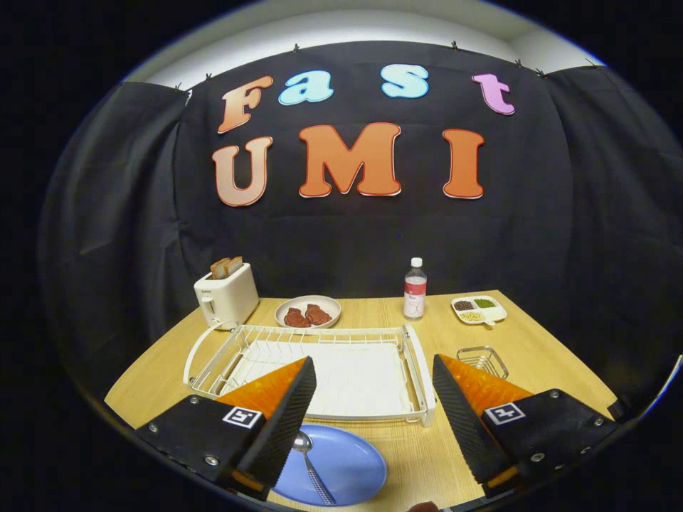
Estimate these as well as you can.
Of the two, the table at [535, 355] and the bottle at [415, 288], which one is farther back?
a: the table
b: the bottle
=> b
Distance from camera to the toaster at [227, 294]: does it exceed 400 millimetres?
a: Yes
b: No
=> a
Depth to the white rack at [329, 362], please.
a: 126 millimetres
b: 440 millimetres
c: 235 millimetres
=> b
What is the depth value of the spot at [334, 398]?
a: 333 millimetres
b: 200 millimetres
c: 554 millimetres
d: 120 millimetres
=> a
Estimate depth: the divided tray at [479, 310].
a: 270 millimetres
b: 387 millimetres
c: 556 millimetres
d: 799 millimetres
=> c
Give me the depth of the spot at [201, 264].
a: 923 millimetres
b: 445 millimetres
=> a
